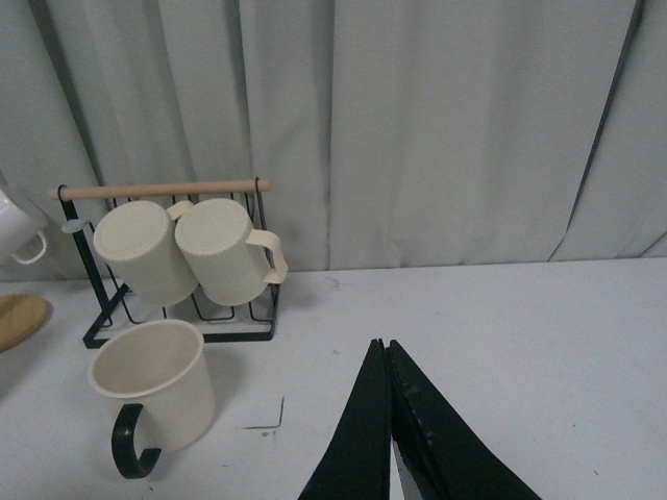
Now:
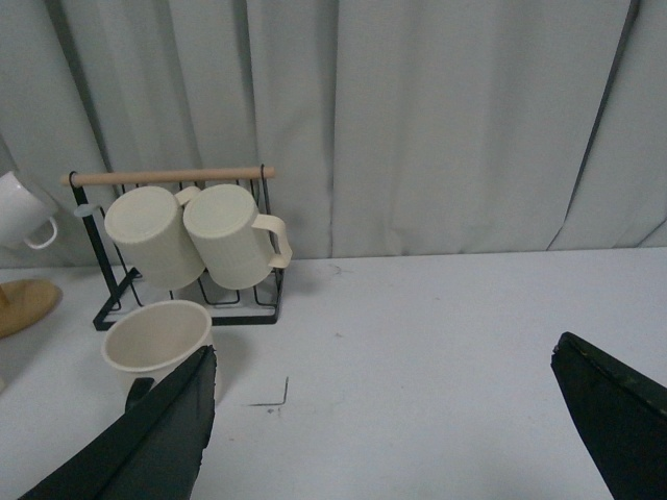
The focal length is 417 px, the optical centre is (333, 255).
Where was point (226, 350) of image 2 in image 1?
[220, 369]
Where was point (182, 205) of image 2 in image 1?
[175, 220]
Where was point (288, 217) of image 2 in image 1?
[283, 229]
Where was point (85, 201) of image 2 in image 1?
[75, 216]
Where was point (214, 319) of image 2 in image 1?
[207, 336]
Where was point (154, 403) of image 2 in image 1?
on the gripper
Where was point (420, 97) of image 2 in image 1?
[418, 107]
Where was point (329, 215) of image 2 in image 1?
[326, 226]
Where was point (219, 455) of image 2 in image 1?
[212, 484]
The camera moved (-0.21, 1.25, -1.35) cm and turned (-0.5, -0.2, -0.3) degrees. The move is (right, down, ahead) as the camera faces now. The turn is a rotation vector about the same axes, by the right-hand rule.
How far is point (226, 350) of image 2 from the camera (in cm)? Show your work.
In image 1: (220, 369)
Lens distortion: small
With the camera's turn undone = (220, 369) rotated by (0.5, 0.2, 0.3) degrees = (221, 364)
Parallax in y = 364 − 350 = 14 px
Pixels from centre = 364 − 255 = 109 px
Depth = (focal length × move down − pixels from centre × move ahead) ÷ parallax = (417 × 1.25 − 109 × (-1.35)) ÷ 14 = (521.25 − (-147.15)) ÷ 14 = 668.4 ÷ 14 = 47.7 cm
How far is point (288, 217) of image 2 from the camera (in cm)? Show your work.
In image 1: (283, 229)
Lens distortion: small
With the camera's turn undone = (283, 229) rotated by (0.5, 0.2, 0.3) degrees = (285, 225)
Parallax in y = 225 − 217 = 8 px, too small to triangulate
Depth ≈ 58.4 cm
